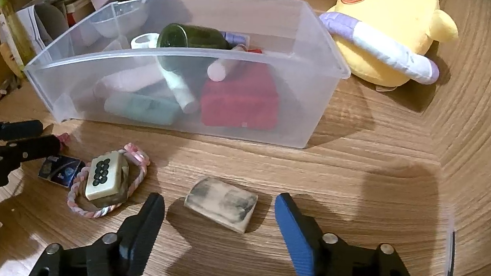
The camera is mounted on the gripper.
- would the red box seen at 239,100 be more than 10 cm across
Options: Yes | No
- No
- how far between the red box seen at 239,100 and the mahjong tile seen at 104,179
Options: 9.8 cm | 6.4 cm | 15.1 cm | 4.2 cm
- 9.8 cm
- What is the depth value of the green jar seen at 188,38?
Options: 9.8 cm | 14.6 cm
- 14.6 cm
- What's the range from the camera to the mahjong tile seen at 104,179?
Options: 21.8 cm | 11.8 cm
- 11.8 cm
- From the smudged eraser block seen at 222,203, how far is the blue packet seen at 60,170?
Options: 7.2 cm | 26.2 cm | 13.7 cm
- 13.7 cm
